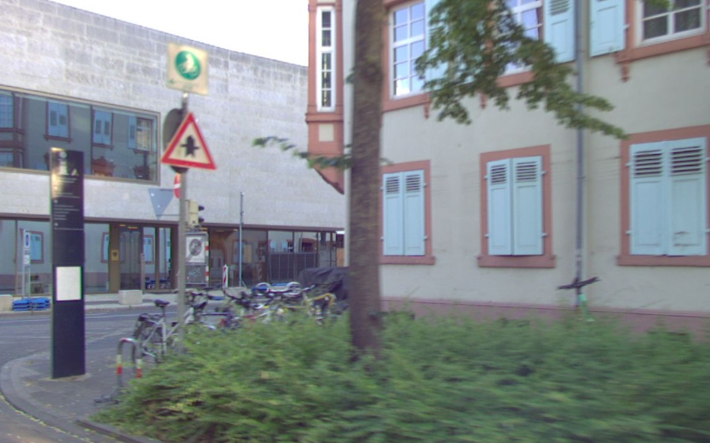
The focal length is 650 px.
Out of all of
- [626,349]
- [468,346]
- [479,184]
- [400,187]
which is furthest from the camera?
[400,187]

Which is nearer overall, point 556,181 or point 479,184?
point 556,181

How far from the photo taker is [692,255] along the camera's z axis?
893 centimetres

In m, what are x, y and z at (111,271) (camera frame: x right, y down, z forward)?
(-15.93, 3.21, 43.05)

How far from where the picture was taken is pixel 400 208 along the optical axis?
1262cm

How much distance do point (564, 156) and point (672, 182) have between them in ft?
5.73

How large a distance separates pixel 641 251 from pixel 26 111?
3395 centimetres

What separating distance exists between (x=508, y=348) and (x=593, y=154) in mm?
5112

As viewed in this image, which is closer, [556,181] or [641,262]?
[641,262]

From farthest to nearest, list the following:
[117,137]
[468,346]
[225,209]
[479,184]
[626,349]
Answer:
[117,137] → [225,209] → [479,184] → [468,346] → [626,349]

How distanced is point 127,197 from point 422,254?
16683 millimetres

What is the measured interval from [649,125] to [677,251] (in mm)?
1845

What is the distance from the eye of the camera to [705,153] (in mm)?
8886

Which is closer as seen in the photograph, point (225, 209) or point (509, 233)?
point (509, 233)

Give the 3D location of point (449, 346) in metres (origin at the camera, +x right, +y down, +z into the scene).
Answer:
(0.94, 1.20, 6.31)

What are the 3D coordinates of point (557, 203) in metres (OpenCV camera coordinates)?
(3.30, -0.28, 10.37)

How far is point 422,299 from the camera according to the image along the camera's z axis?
12237 millimetres

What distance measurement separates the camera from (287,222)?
99.7 feet

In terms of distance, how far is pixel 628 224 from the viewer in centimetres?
958

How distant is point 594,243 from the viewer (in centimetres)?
992

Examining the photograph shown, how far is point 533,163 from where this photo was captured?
35.0 ft

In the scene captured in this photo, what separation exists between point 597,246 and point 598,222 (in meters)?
0.35

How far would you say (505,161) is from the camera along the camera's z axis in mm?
10986
